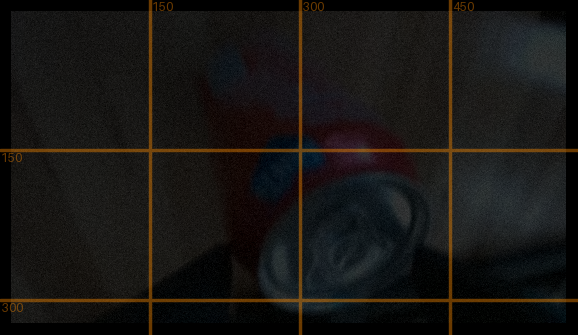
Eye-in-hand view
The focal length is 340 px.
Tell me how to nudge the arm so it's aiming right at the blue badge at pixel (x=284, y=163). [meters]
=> 0.014 metres to the left, then 0.034 metres up.
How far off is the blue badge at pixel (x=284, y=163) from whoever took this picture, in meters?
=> 0.089 metres.
